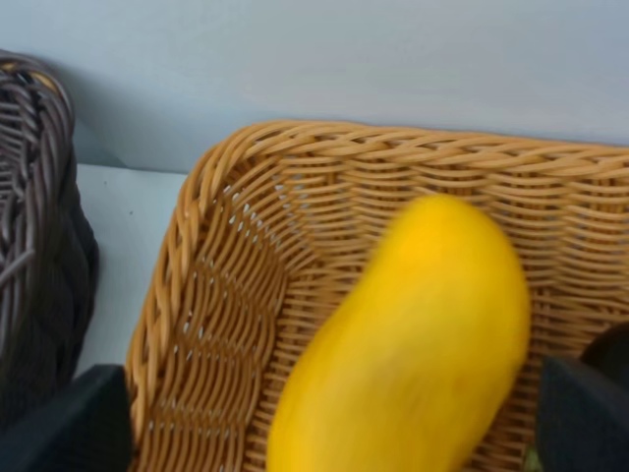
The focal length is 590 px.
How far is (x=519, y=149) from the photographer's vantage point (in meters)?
0.251

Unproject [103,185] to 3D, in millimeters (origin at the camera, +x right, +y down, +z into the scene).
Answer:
(-144, -38, 406)

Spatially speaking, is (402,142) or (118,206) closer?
(402,142)

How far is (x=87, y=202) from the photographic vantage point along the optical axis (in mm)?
402

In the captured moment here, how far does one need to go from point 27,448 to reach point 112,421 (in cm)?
1.2

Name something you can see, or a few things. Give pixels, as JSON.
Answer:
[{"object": "mango", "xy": [413, 344]}]

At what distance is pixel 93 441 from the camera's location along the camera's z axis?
0.093 m

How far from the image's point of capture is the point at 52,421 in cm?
9.3

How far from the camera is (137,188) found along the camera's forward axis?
40.1cm

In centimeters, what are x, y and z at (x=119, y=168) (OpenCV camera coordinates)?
(-13.5, -5.0, 41.2)

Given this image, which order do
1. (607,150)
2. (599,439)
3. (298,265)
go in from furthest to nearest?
(298,265) → (607,150) → (599,439)

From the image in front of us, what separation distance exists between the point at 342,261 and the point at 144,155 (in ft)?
0.507

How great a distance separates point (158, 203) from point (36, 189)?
0.118 meters

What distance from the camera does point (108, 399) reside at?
0.101 meters

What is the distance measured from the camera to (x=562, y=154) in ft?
0.814

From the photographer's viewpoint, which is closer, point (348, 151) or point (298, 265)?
point (348, 151)

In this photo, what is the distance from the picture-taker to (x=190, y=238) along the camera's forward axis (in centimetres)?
27.8
